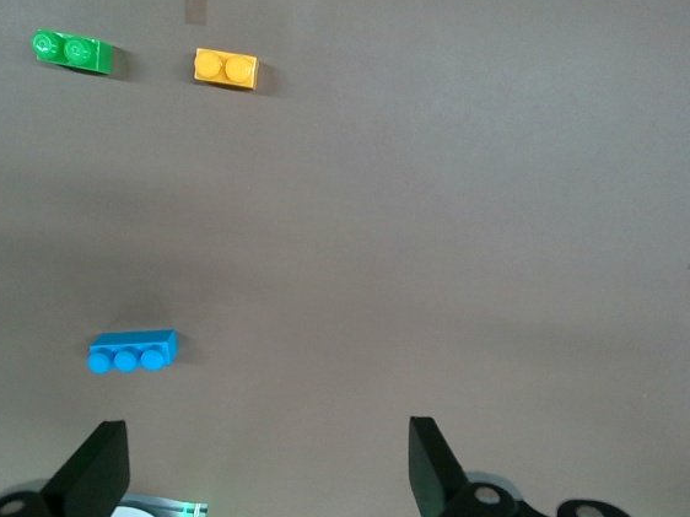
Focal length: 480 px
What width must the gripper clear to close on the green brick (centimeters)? ~3.4 cm
